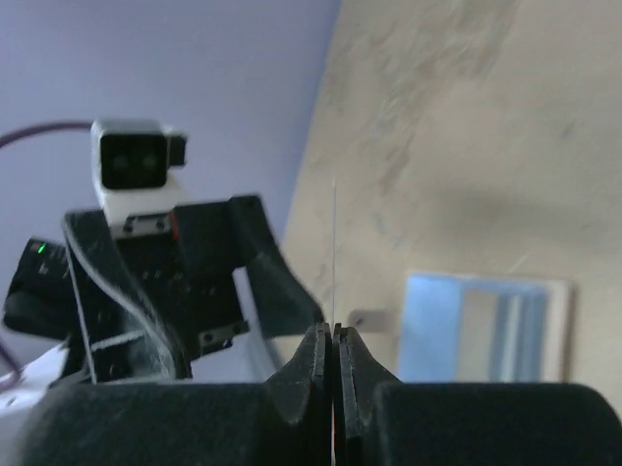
Which is at less depth: the spot at column 301, row 118 or the spot at column 63, row 25?
The spot at column 63, row 25.
how far past the spot at column 116, row 139 is the spot at column 352, row 242, depth-wise
Give it in millimeters.
Approximately 225 millimeters.
depth check: the spot at column 167, row 365 vs the spot at column 290, row 62, which is farther
The spot at column 290, row 62.
how far is it the spot at column 290, row 62 to the spot at column 116, row 139
Give it in millimeters.
Approximately 475 millimeters.
how far away is the spot at column 277, row 62 from the camera in this shot
Give it in millimeters.
Approximately 686 millimeters.
How much distance lies between the spot at column 167, row 365 and the spot at column 301, row 118, point to point, in millimeters?
Approximately 575 millimeters.
